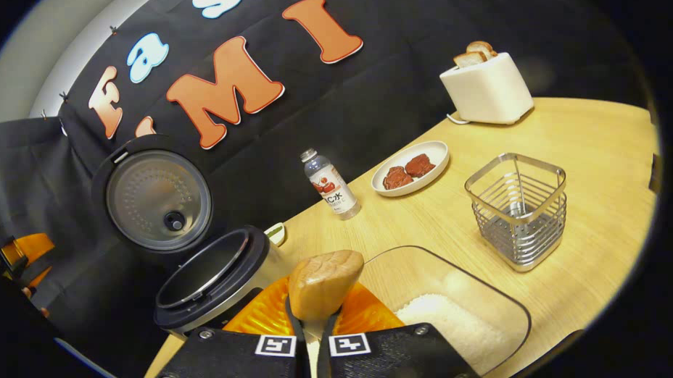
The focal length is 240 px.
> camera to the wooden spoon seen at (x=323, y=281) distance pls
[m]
0.091 metres.
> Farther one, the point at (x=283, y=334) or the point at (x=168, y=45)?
The point at (x=168, y=45).
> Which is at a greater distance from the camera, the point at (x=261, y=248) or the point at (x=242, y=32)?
The point at (x=242, y=32).
